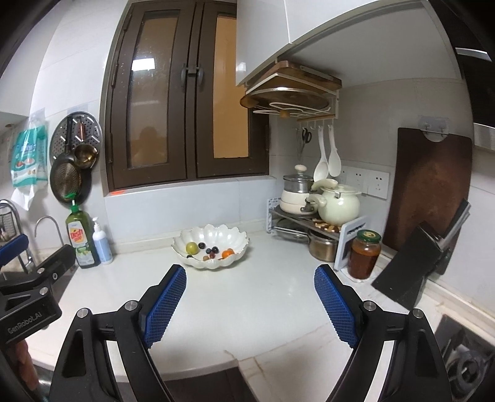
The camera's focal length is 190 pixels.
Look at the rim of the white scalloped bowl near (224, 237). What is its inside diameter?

264 mm

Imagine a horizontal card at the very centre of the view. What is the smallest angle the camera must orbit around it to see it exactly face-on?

76°

